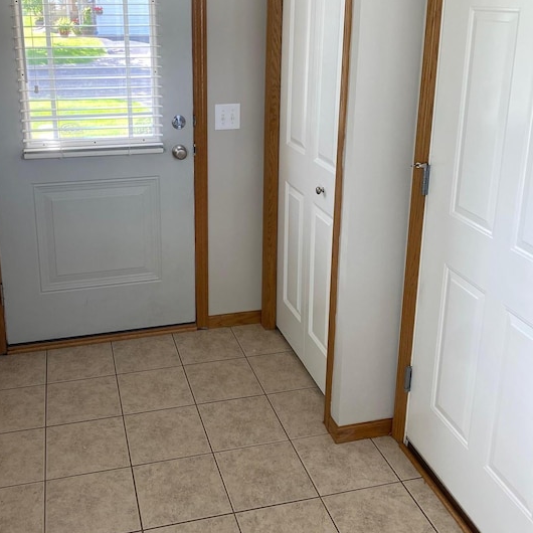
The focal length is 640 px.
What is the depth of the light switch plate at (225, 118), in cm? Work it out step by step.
Edge pixels: (227, 103), (227, 130)
Physical size ≈ 12.7 cm
Apparent size = 130 − 103 = 27 px
Depth = focal length × physical size ÷ apparent size = 640 × 12.7 ÷ 27 = 301.0 cm
